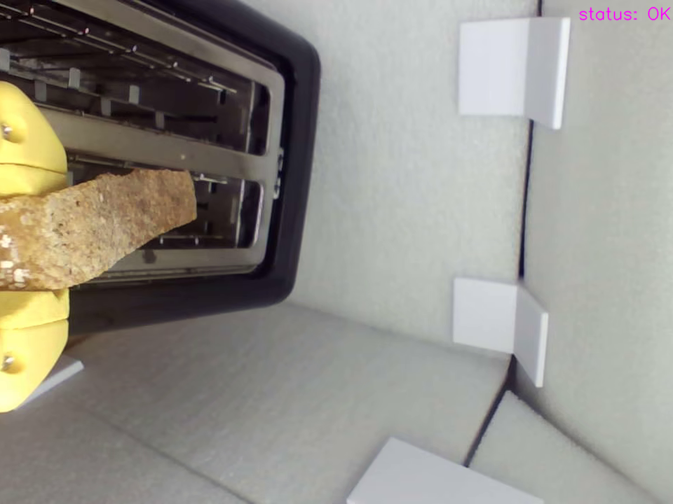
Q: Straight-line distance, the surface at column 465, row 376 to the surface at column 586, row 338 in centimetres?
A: 14.5
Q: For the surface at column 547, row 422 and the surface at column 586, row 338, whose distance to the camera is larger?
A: surface at column 547, row 422
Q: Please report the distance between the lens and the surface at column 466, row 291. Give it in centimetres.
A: 52.5
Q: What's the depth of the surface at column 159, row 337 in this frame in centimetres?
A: 57.9
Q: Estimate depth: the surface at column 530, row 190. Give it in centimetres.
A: 44.5
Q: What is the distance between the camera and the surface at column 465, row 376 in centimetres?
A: 52.1
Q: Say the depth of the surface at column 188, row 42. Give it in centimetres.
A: 33.0
